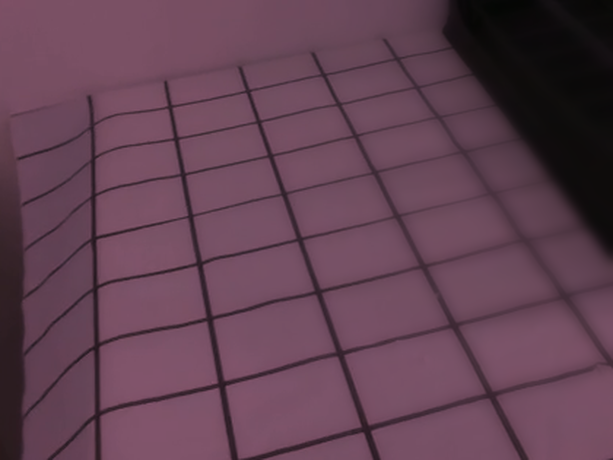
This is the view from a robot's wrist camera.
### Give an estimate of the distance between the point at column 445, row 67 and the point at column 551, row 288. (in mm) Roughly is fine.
It's about 236 mm.

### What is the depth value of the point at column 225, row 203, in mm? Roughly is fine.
It's roughly 500 mm from the lens.

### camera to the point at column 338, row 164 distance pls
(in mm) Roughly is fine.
The depth is 521 mm.

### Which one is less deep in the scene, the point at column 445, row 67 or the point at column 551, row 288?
Should be the point at column 551, row 288.

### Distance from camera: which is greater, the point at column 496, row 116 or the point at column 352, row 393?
The point at column 496, row 116 is more distant.

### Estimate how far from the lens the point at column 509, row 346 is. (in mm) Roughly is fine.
Close to 386 mm.

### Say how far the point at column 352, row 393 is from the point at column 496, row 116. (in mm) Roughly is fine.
Close to 241 mm.

